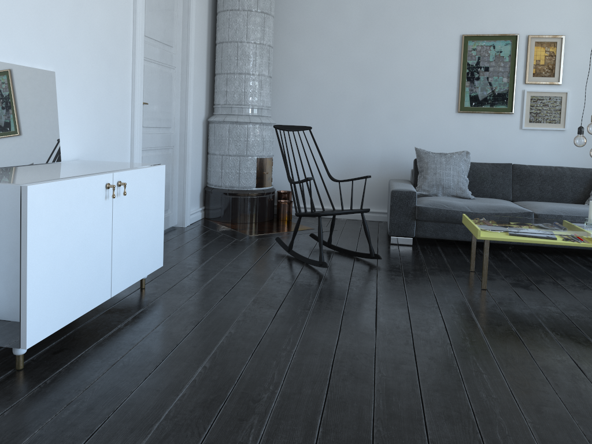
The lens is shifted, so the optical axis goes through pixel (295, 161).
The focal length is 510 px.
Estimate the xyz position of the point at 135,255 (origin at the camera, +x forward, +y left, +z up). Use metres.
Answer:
(2.71, 0.85, -0.50)

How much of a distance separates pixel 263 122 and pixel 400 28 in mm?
1793

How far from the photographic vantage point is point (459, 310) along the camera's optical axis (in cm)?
284

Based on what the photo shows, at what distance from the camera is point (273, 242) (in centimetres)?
434

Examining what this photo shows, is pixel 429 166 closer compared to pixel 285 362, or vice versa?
pixel 285 362

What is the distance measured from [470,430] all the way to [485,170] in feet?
12.0

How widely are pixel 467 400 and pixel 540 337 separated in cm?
83

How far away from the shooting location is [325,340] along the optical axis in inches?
93.2

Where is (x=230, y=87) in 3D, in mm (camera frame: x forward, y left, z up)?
(5143, 657, 745)

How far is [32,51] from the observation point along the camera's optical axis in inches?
105

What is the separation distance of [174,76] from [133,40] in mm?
926

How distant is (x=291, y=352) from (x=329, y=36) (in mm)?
4021

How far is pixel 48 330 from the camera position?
201 centimetres

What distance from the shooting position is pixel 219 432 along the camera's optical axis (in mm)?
1623

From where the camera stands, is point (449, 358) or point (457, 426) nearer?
point (457, 426)

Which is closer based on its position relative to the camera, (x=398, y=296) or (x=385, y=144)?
(x=398, y=296)

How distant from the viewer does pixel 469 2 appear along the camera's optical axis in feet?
17.4

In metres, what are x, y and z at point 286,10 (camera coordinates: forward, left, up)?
(5.63, 0.11, 1.67)

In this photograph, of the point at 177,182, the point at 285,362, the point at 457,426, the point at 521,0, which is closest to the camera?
the point at 457,426

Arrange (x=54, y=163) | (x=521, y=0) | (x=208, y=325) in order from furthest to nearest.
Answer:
(x=54, y=163) → (x=521, y=0) → (x=208, y=325)

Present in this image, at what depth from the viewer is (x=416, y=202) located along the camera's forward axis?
14.4ft

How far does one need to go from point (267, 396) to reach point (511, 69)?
452cm

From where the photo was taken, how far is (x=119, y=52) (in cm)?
354
